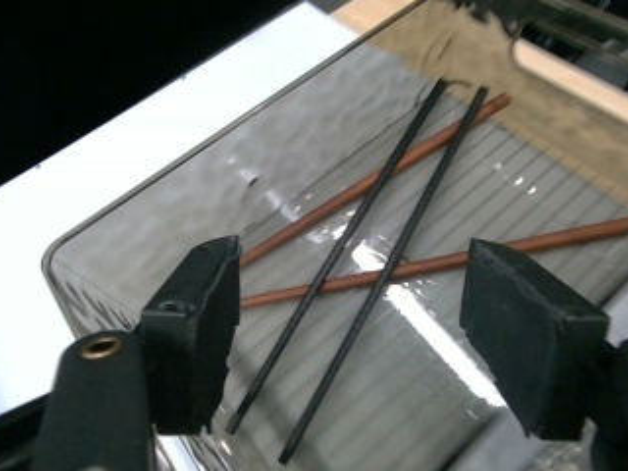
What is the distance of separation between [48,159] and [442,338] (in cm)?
29.6

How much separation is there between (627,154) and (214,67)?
28.1cm

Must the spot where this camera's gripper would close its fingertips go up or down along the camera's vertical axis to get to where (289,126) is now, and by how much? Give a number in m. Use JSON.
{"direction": "up", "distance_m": 0.062}

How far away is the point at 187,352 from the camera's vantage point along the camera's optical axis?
2.73 inches

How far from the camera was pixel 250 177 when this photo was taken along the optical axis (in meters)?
0.225

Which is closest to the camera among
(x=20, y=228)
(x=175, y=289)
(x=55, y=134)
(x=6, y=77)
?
(x=175, y=289)

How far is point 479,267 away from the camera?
9.5cm

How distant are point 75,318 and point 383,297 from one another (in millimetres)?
140

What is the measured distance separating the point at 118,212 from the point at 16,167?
20.8 centimetres

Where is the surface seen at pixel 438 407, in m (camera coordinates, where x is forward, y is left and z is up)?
(0.191, -0.056, -0.077)

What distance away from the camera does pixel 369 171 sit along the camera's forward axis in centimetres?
25.9

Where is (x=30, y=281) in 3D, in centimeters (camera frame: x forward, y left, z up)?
(25.8, 17.4, -2.8)

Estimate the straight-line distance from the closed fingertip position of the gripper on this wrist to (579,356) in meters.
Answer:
0.058

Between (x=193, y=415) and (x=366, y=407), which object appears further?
(x=366, y=407)

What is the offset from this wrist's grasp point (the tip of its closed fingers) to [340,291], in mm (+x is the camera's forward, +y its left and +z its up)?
(113, -6, -23)

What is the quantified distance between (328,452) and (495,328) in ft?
0.428

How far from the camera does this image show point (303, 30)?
341mm

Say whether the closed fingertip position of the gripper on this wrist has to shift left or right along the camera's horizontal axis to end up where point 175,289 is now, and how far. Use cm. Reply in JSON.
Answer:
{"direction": "left", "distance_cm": 3.2}

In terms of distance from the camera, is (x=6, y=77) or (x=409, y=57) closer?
(x=409, y=57)

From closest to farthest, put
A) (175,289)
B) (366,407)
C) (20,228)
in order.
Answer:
1. (175,289)
2. (366,407)
3. (20,228)

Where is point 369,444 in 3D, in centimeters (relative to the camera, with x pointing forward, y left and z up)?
(18.8, -2.5, -9.2)

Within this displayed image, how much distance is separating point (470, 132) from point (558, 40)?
0.065 metres

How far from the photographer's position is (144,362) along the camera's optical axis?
0.207 ft

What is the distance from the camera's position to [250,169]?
22.1 cm

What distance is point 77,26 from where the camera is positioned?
0.319 meters

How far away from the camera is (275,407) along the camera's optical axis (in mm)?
202

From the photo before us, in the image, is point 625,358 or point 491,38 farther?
point 491,38
